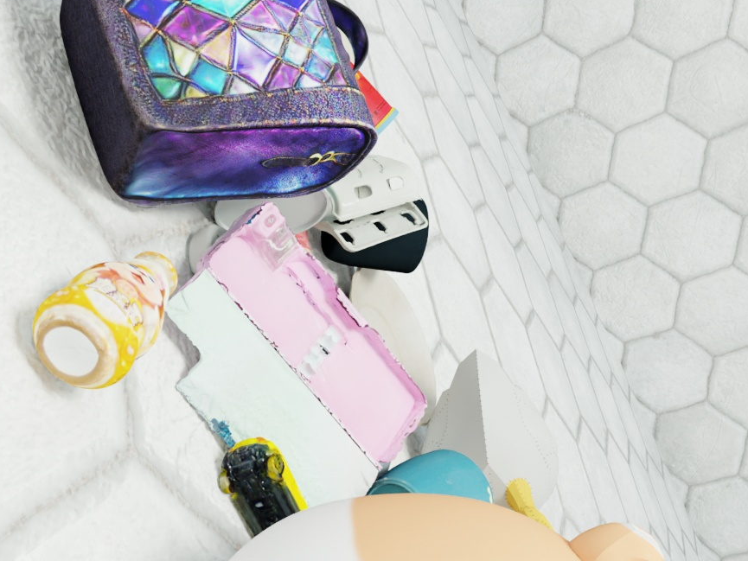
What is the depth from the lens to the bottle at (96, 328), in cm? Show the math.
Edges: (33, 319), (164, 319)
Actual span across the view ≈ 8.0 cm
Apparent span = 164 - 33 = 131 px
Focal length ≈ 790 px
Distance from the camera = focal length * actual span / apparent span = 790 * 8.0 / 131 = 48.2 cm
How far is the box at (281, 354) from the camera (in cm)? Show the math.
Edges: (197, 263), (375, 481)
Actual span across the view ≈ 21.8 cm
Apparent span = sqrt((375 - 197)^2 + (481 - 263)^2) = 281 px
Distance from the camera = focal length * actual span / apparent span = 790 * 21.8 / 281 = 61.3 cm
